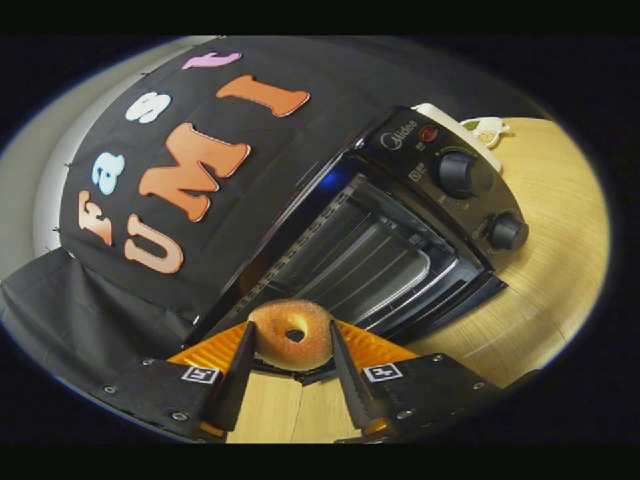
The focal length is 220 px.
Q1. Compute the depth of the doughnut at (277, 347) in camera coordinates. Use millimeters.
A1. 119

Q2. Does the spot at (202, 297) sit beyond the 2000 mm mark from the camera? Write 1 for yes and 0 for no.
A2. 0

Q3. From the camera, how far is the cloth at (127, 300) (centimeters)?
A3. 81.8

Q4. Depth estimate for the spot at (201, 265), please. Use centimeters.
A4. 82.5

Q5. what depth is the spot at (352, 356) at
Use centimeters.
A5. 9.0

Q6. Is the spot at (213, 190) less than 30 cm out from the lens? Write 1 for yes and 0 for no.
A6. 0

